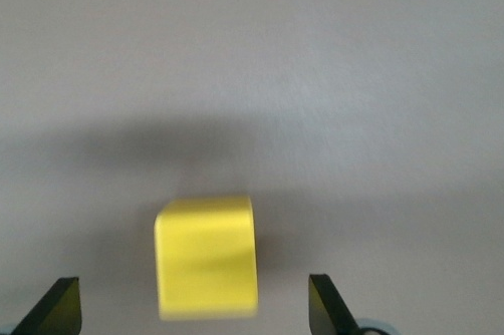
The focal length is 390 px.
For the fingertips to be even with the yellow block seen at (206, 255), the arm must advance 1.2 in.
